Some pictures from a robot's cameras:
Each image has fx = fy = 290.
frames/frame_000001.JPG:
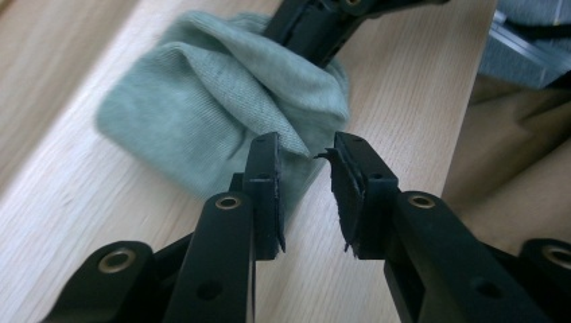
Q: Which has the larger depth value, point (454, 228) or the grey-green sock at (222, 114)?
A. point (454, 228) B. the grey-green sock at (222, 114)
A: B
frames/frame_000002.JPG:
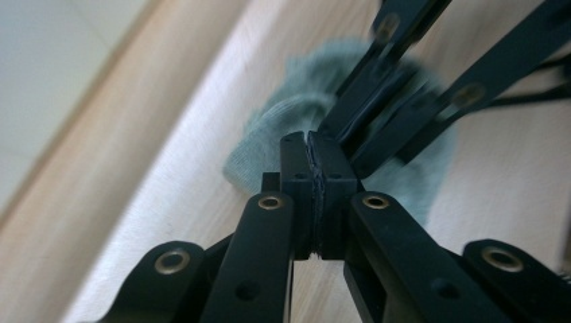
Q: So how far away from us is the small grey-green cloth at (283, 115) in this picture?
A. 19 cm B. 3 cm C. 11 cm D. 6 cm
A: C
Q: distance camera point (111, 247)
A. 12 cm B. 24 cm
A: A
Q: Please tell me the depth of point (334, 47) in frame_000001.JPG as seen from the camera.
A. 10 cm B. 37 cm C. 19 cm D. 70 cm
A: A
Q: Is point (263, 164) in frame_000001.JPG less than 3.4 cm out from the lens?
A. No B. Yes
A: A
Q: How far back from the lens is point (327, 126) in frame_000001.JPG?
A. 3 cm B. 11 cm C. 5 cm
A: B
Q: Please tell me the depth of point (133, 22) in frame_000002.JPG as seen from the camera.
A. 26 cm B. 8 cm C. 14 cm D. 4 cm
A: C
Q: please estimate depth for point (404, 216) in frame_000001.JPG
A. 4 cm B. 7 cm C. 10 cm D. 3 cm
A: B
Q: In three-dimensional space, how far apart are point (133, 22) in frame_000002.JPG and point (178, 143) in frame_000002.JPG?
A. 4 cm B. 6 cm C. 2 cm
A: B
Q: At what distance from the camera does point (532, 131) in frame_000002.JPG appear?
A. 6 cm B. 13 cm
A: B
